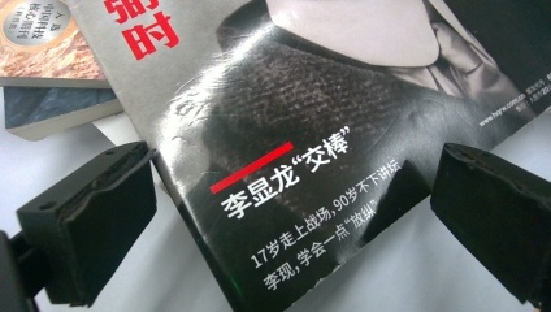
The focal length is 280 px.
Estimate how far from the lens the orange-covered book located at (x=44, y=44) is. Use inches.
4.1 in

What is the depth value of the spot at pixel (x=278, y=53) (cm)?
9.5 cm

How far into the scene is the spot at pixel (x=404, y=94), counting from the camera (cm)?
9.9 cm

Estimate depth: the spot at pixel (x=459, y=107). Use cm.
10.2 cm

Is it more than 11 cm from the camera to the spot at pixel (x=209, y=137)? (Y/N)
N

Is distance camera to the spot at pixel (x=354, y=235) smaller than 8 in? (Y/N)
Y

